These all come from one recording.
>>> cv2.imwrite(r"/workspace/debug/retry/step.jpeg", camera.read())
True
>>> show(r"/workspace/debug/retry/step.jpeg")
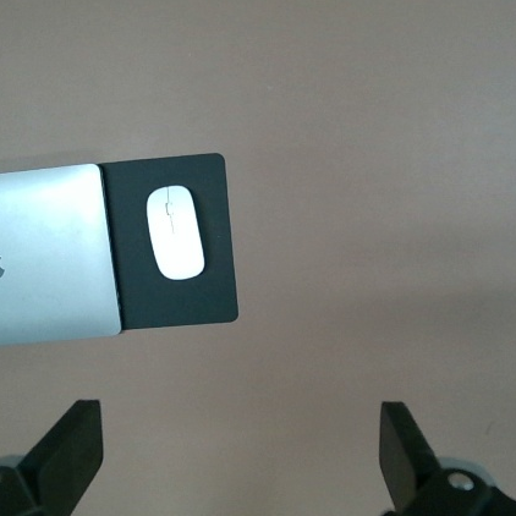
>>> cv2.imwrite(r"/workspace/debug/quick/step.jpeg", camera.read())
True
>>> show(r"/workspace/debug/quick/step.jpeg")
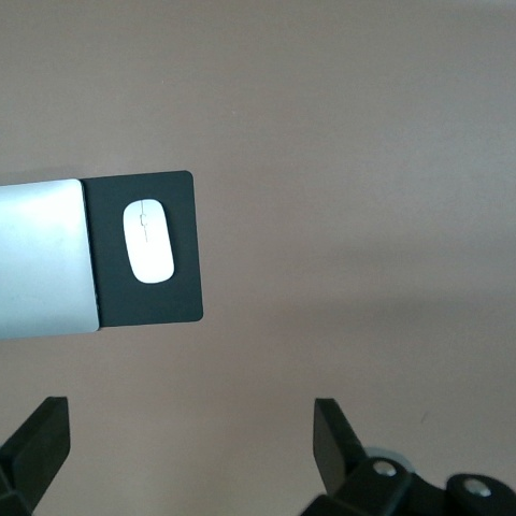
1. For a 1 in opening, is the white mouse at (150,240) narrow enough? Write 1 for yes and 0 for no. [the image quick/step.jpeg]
0
